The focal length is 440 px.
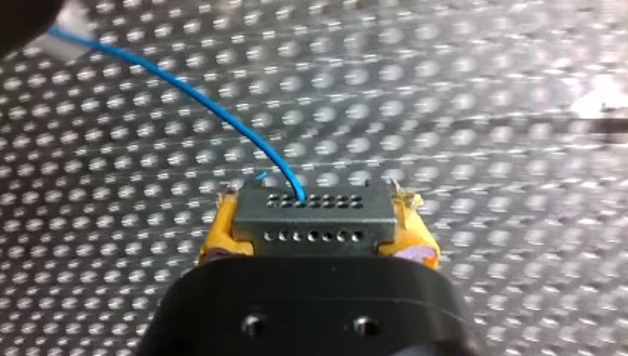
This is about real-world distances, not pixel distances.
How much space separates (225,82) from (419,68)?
0.387ft

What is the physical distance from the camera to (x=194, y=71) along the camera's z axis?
280 millimetres

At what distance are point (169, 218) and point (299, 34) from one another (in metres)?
0.149

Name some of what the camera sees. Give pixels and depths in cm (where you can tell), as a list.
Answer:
- perforated table (480, 149): 25.2 cm
- grey connector (313, 214): 12.1 cm
- blue cable (215, 111)

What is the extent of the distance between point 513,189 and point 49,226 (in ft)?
1.032

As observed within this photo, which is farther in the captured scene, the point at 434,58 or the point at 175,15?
the point at 175,15

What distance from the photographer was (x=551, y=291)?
0.258 meters

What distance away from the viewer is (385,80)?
10.12 inches

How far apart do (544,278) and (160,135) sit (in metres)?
0.252

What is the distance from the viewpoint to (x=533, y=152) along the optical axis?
9.71 inches

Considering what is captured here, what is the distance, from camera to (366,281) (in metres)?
0.082

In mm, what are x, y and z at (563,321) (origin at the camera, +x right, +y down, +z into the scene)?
(146, 80, 259)

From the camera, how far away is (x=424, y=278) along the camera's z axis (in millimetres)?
84

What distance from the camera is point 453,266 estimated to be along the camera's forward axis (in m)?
0.267

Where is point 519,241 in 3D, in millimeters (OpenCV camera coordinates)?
(119, 34, 257)

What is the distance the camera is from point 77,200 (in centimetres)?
31.5

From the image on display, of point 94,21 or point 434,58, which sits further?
point 94,21

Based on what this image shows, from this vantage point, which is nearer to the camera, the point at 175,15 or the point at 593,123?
the point at 593,123
